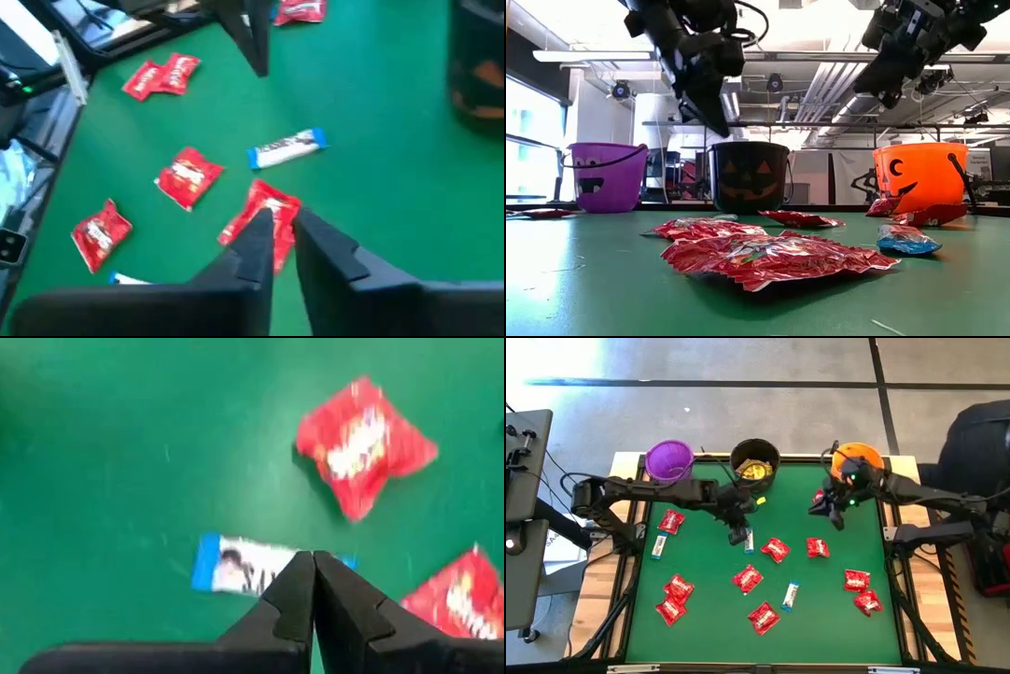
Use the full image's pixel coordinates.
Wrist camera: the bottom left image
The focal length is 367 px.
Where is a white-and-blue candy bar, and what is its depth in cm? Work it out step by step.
Location: (246, 567)
Opposite edges: (240, 592), (248, 540)
Apparent span = sqrt((248 - 240)^2 + (592 - 540)^2) = 53 px
Real span ≈ 3.1 cm
Depth = focal length * real span / apparent span = 367 * 3.1 / 53 = 21.5 cm
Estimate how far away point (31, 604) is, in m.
0.20
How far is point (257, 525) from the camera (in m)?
0.23
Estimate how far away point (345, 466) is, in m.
0.23
